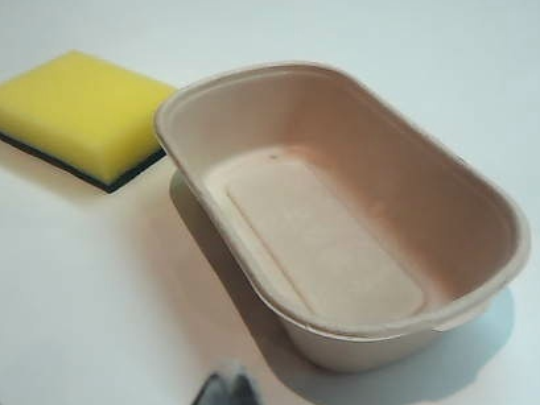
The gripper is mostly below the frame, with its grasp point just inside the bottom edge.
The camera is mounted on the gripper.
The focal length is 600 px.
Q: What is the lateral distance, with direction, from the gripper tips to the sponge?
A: left: 11.1 cm
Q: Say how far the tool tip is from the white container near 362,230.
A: 21.2 cm
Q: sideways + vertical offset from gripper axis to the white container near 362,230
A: right: 4.6 cm and down: 10.9 cm
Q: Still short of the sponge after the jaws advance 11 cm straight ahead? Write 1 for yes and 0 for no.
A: 1
